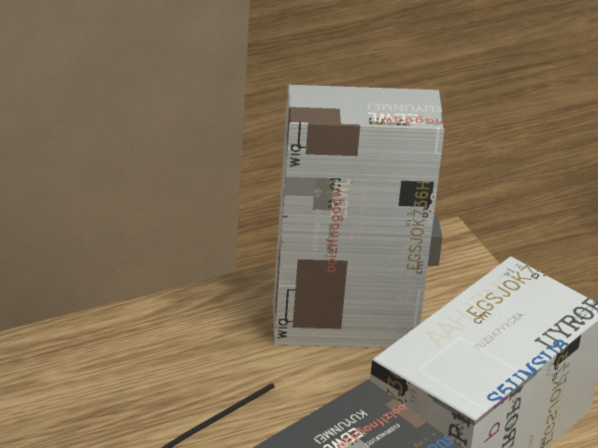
**Question:** Which is closest to the camera between the spot at pixel <313, 157> and the spot at pixel <28, 102>?
1: the spot at pixel <313, 157>
2: the spot at pixel <28, 102>
**Answer:** 1

**Question:** Which is closest to the camera between the box @ <355, 214> and the spot at pixel <458, 174>?
1: the spot at pixel <458, 174>
2: the box @ <355, 214>
**Answer:** 2

**Question:** Which is closest to the camera between the spot at pixel <405, 279> and the spot at pixel <402, 427>?
1: the spot at pixel <402, 427>
2: the spot at pixel <405, 279>
**Answer:** 1

**Question:** Which is closest to the camera between the spot at pixel <450, 406> and the spot at pixel <544, 263>?
1: the spot at pixel <544, 263>
2: the spot at pixel <450, 406>
**Answer:** 2

**Question:** Any idea how far the box @ <355, 214> is from the spot at pixel <402, 427>?
1: 0.41 m
2: 0.26 m
3: 0.65 m
**Answer:** 2

**Question:** Give an estimate of the distance between the spot at pixel <450, 406> and the spot at pixel <405, 279>.
1: 0.25 m
2: 0.08 m
3: 0.14 m
**Answer:** 3

